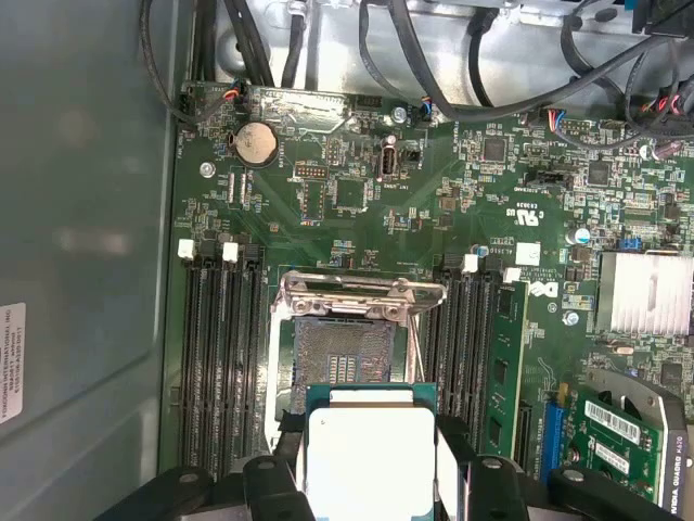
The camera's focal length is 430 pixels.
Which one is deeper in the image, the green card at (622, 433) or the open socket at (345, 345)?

the open socket

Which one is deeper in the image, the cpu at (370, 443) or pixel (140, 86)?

pixel (140, 86)

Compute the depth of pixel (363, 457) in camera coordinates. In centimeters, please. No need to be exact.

15 centimeters

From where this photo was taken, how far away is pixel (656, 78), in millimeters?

235 millimeters

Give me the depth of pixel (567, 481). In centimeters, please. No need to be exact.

10 centimeters

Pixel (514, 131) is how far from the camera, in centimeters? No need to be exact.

23 centimeters

